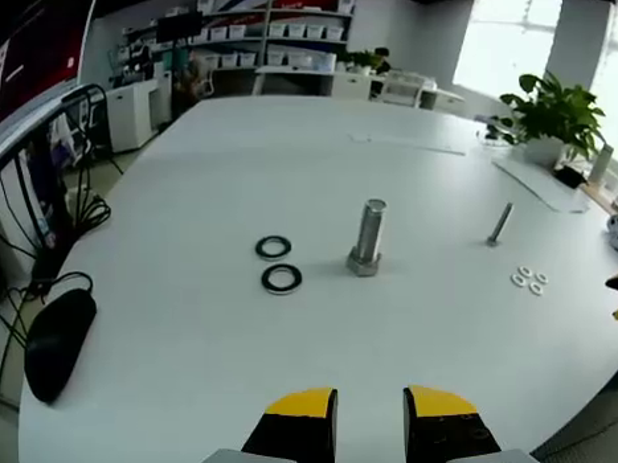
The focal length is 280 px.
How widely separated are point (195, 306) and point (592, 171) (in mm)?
1416

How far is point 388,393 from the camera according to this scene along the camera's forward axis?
159 millimetres

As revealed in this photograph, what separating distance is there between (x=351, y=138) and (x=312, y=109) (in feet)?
0.995

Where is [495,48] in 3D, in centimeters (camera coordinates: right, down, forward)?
(232.1, -266.2, 260.4)

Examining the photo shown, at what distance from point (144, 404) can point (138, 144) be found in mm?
3477

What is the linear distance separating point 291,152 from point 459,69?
4.195m

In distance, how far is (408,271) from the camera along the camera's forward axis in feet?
0.846

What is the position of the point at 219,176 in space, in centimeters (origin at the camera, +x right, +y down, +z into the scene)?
(-13.8, -8.4, 40.6)

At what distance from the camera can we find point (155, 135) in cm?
314.3

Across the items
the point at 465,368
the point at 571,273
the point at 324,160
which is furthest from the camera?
the point at 324,160

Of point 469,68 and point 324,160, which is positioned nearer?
point 324,160

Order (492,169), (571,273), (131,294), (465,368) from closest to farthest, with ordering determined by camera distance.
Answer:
1. (465,368)
2. (131,294)
3. (571,273)
4. (492,169)

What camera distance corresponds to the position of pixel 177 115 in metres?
3.365

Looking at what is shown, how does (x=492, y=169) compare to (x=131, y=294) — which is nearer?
(x=131, y=294)

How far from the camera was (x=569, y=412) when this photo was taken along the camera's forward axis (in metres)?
0.117

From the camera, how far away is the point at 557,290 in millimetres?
238

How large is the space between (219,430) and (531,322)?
29.0 cm

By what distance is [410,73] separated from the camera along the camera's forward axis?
2667 mm

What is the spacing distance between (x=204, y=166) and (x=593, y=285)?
0.643 meters

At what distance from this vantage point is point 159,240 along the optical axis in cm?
28.3

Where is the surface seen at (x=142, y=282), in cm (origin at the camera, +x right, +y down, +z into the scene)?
(-16.3, 4.2, 23.3)

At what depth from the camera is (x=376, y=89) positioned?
9.185ft

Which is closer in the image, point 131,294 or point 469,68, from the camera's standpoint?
point 131,294
